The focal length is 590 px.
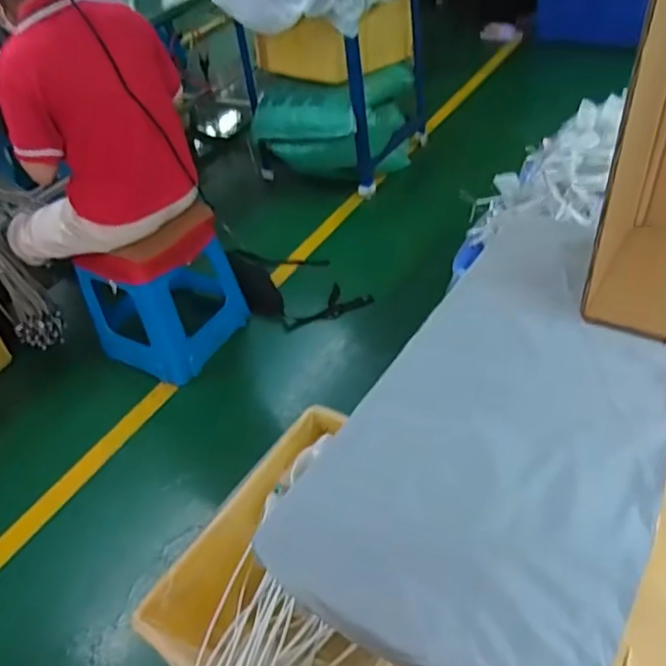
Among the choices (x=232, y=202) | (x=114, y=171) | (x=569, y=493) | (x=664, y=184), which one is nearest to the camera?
(x=569, y=493)

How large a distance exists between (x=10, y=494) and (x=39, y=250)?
0.666m

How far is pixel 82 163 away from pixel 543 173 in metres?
1.012

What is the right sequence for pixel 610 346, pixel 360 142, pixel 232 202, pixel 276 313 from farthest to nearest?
pixel 232 202, pixel 360 142, pixel 276 313, pixel 610 346

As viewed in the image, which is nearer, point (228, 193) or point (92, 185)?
point (92, 185)

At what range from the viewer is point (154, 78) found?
1.363m

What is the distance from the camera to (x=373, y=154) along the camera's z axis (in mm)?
2261

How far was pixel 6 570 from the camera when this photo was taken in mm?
1310

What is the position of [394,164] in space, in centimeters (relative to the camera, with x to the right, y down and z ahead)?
(25.7, -70.6, 245.3)

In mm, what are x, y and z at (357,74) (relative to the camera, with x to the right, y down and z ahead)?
(82, -885, 2000)

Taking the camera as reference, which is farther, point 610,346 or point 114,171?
point 114,171

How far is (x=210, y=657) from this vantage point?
2.860ft

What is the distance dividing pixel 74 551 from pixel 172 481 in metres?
0.258

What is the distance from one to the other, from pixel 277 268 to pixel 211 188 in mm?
695

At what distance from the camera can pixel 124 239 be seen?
1.493m

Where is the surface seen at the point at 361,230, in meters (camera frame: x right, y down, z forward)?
(0.103, -0.367, 2.089)

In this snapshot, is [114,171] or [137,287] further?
[137,287]

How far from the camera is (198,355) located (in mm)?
1675

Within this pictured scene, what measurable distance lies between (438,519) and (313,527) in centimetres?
11.1

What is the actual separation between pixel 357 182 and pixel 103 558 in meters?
1.590

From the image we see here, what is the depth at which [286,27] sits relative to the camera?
75.78 inches

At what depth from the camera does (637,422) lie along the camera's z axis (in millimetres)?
541

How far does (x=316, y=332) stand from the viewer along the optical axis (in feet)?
5.865
